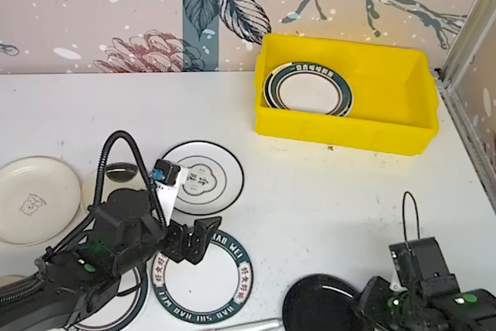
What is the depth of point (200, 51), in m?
1.26
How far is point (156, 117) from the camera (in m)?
1.18
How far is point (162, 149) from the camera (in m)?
1.09
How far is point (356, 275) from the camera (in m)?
0.91
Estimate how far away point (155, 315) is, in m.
0.87
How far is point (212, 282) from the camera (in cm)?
90.7
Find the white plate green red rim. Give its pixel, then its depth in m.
(307, 88), 1.206 m
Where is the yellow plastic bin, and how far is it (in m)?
(395, 108), 1.175 m
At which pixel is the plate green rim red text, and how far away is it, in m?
(209, 290), 0.892 m
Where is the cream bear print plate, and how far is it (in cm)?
(28, 201), 102.2 cm
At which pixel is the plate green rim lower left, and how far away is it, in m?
(113, 315), 0.861 m
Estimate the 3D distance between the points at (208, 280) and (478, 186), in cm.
59.8
